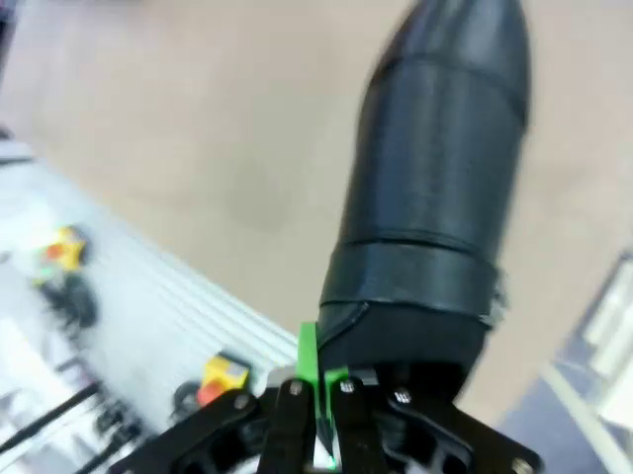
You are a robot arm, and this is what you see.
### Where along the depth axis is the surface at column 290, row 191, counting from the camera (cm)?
The depth is 39.6 cm.

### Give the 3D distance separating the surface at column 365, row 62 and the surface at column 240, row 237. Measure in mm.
About 248 mm.

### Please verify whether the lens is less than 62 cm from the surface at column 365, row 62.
Yes

